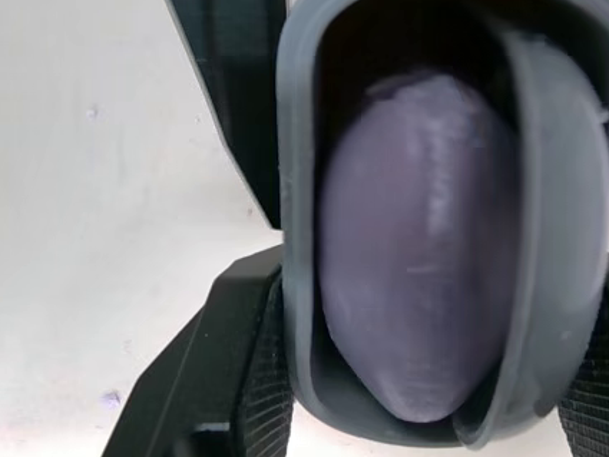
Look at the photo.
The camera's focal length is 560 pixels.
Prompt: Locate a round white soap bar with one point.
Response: Not visible.

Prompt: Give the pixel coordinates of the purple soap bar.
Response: (424, 244)

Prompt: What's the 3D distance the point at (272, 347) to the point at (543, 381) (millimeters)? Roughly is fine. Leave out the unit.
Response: 33

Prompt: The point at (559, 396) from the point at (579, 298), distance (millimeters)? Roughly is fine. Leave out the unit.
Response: 15

